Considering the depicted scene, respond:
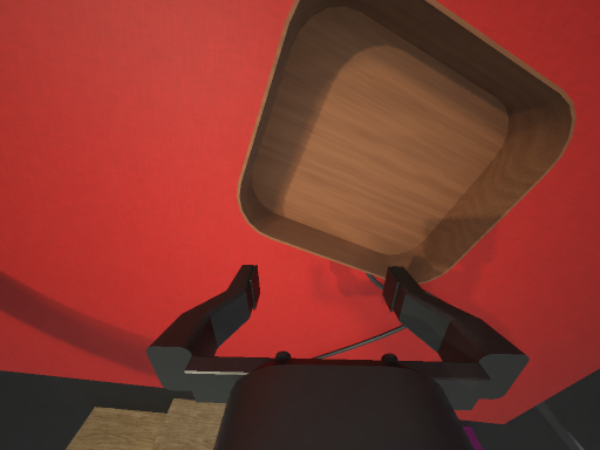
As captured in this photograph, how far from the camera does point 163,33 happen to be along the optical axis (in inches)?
6.00

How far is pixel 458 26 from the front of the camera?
0.377ft

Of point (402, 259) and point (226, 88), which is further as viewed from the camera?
point (402, 259)

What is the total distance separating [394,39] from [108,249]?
352 millimetres

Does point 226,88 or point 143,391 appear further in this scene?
point 143,391

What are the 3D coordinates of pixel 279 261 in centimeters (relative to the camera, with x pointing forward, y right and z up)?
(25.5, -2.5, -4.6)

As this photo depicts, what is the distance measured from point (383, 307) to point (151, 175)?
0.327m

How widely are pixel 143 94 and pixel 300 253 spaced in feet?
0.683

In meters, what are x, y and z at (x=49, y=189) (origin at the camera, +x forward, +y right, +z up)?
(0.209, -0.253, 0.036)

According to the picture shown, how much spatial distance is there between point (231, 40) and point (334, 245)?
191mm

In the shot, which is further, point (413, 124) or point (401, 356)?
point (401, 356)

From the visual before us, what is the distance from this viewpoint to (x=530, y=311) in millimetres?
300

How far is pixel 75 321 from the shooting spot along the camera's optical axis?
30.8 cm

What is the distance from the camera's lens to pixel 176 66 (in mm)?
162

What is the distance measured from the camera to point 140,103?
174 millimetres

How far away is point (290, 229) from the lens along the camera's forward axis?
0.204 m

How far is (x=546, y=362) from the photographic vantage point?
365mm
